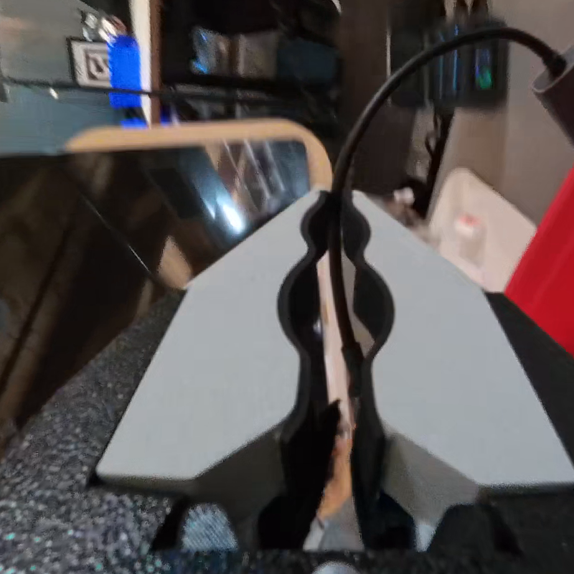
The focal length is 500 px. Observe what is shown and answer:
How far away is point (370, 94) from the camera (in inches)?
76.57

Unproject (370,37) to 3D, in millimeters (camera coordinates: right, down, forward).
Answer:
(353, -1021, 1931)

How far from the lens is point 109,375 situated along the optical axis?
8.2cm

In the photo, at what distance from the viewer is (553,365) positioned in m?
0.078

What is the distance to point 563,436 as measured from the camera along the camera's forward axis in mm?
68

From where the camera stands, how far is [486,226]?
45.7 cm

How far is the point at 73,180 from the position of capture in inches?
16.85

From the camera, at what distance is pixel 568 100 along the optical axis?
0.439 ft

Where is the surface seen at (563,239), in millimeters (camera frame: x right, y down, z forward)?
(168, -30, 285)

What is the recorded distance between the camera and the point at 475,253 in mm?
476

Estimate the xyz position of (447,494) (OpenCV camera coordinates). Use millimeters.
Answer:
(22, 27, 66)

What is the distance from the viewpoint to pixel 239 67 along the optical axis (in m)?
3.770
